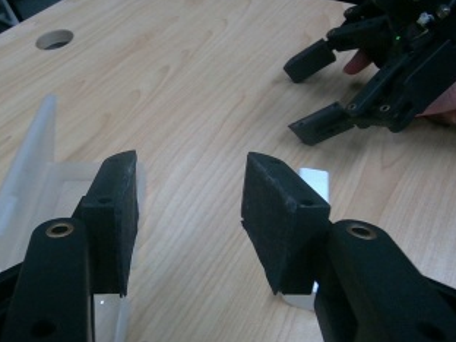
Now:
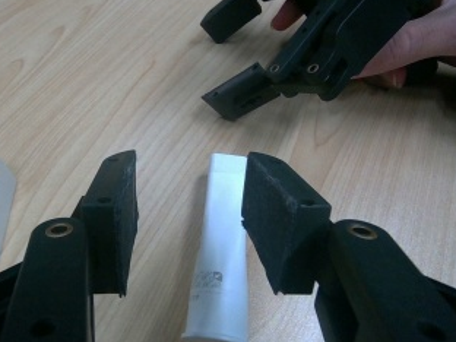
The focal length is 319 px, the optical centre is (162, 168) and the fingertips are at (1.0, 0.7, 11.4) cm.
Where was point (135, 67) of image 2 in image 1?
[229, 100]
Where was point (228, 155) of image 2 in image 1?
[312, 170]
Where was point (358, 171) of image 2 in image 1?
[420, 190]
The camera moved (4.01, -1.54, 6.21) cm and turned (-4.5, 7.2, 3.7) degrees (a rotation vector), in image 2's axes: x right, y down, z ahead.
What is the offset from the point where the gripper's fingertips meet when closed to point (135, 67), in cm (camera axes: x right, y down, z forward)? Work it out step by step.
Match in image 1: (229, 100)
Lens distortion: small
Without the rotation = (229, 100) rotated by (4.5, -7.2, -3.7) degrees = (184, 72)
Parallax in x = 184 − 135 = 49 px
Pixels from centre = 184 − 162 = 22 px
Depth = (focal length × move right − pixels from centre × move ahead) / parallax = (319 × 4.01 − 22 × 6.21) / 49 = (1279.19 − 136.62) / 49 = 1142.57 / 49 = 23.3 cm
Right of the camera = (x − centre x) × depth / focal length = (135 − 162) × 23.3 / 319 = -2.0 cm
Down from the camera = (y − centre y) × depth / focal length = (67 − 168) × 23.3 / 319 = -7.4 cm
Offset = (right, down, depth) − fingertips = (-2.0, -7.4, 23.3) − (1.0, 0.7, 11.4) = (-3.0, -8.1, 11.9) cm
Between the fingers? no
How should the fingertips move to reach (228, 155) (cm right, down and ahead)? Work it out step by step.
Match in image 1: (312, 170)
Lens distortion: small
Without the rotation = (312, 170) rotated by (4.5, -7.2, -3.7) degrees = (265, 137)
Parallax in x = 265 − 228 = 37 px
Pixels from centre = 265 − 162 = 103 px
Depth = (focal length × move right − pixels from centre × move ahead) / parallax = (319 × 4.01 − 103 × 6.21) / 37 = (1279.19 − 639.63) / 37 = 639.56 / 37 = 17.3 cm
Right of the camera = (x − centre x) × depth / focal length = (228 − 162) × 17.3 / 319 = 3.6 cm
Down from the camera = (y − centre y) × depth / focal length = (155 − 168) × 17.3 / 319 = -0.7 cm
Offset = (right, down, depth) − fingertips = (3.6, -0.7, 17.3) − (1.0, 0.7, 11.4) = (2.6, -1.4, 5.9) cm
Between the fingers? no
